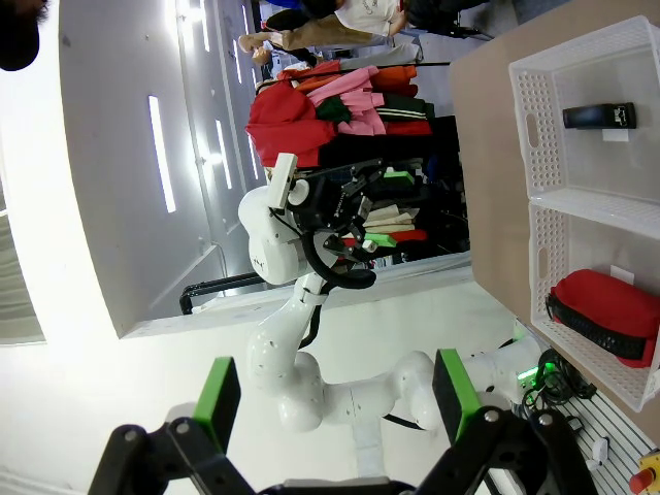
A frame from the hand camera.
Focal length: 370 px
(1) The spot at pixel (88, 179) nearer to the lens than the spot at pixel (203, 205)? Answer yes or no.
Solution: Yes.
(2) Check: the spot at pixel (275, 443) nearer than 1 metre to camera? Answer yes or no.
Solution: No.
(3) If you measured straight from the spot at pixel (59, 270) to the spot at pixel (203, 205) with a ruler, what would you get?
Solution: 2.08 metres or so.
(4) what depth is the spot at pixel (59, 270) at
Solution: Somewhere near 1.80 metres.
